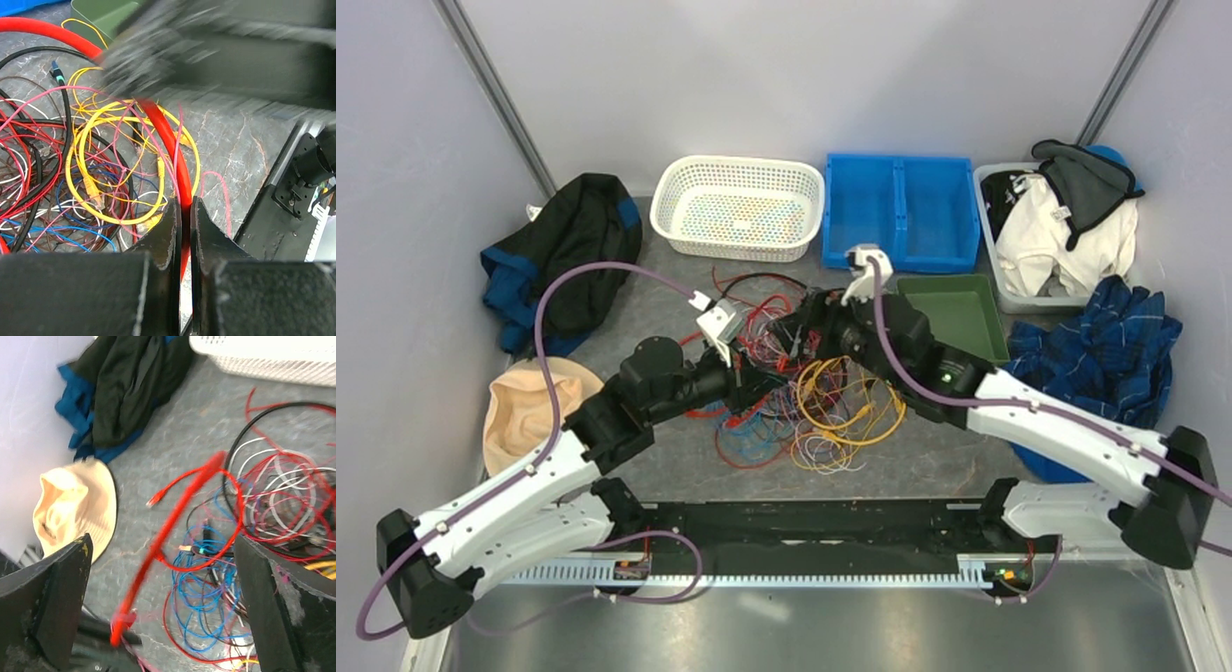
<question>Next, the distance between point (259, 66) and point (327, 304). (in m) Leave out the unit.</question>
<answer>0.073</answer>
<question>In terms of depth, which comes first from the camera: point (116, 197) or point (328, 30)?</question>
<answer>point (328, 30)</answer>
<question>Which one is less deep in the scene, point (14, 246) or point (33, 120)?</question>
<answer>point (14, 246)</answer>
